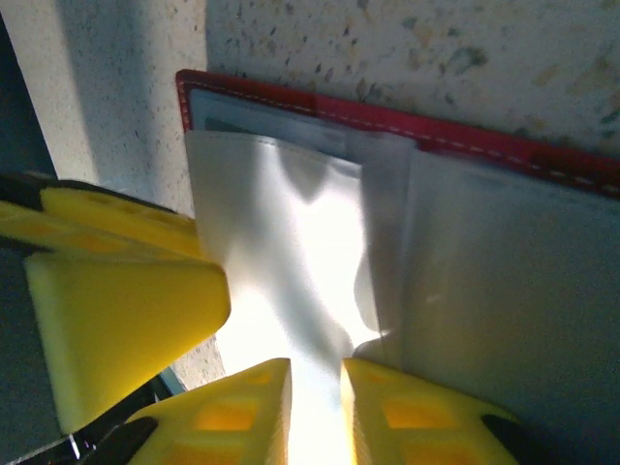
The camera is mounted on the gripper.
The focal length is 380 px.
In the tool frame, the up-or-down offset from the tool line to the card holder @ (484, 137) is 2.4 inches up.
Lining my fingers up with the card holder @ (484, 137) takes a sideways move of 1.0 inches to the right.
